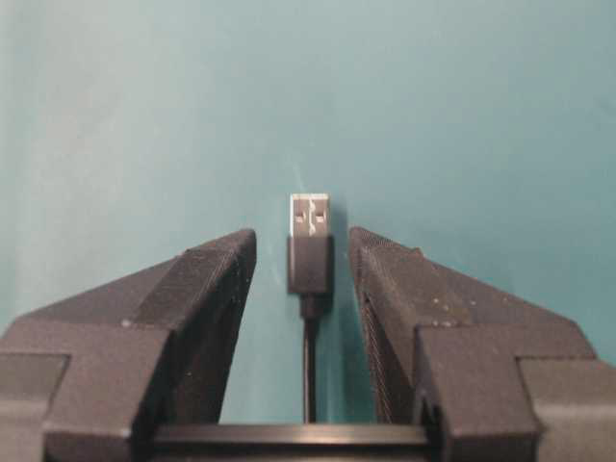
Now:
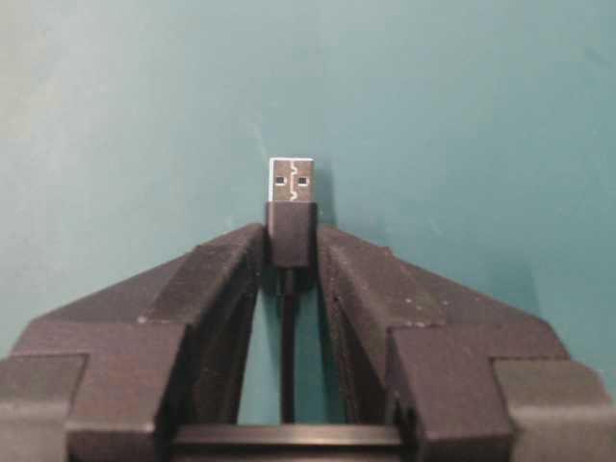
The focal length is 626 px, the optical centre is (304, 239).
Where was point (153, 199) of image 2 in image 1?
[145, 216]
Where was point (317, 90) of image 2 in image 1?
[294, 122]
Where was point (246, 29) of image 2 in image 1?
[234, 68]
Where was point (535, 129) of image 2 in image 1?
[486, 156]
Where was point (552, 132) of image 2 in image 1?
[501, 158]
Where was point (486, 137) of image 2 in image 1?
[442, 162]
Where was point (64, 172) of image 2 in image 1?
[67, 192]
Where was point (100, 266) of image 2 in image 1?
[95, 274]
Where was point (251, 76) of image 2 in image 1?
[236, 109]
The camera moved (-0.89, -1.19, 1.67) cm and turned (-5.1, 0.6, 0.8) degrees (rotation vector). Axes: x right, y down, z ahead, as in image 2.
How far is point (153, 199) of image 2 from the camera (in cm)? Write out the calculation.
Same point in image 1: (145, 216)
Lens distortion: small
With the camera's turn undone = (145, 216) rotated by (5.1, -0.6, -0.8) degrees = (136, 162)
Disparity in y = 162 - 199 = -37 px
Pixels from centre = 162 - 239 = -77 px
Depth = (focal length * move down - pixels from centre * move ahead) / disparity = (626 * (-1.19) - (-77) * 1.67) / (-37) = (-744.94 - (-128.59)) / (-37) = -616.35 / (-37) = 16.7 cm
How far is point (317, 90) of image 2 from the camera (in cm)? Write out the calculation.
Same point in image 1: (294, 122)
Lens distortion: small
With the camera's turn undone = (294, 122) rotated by (5.1, -0.6, -0.8) degrees = (285, 63)
Disparity in x = 285 - 317 = -32 px
Pixels from centre = 285 - 304 = -19 px
Depth = (focal length * move right - pixels from centre * move ahead) / disparity = (626 * (-0.89) - (-19) * 1.67) / (-32) = (-557.14 - (-31.73)) / (-32) = -525.41 / (-32) = 16.4 cm
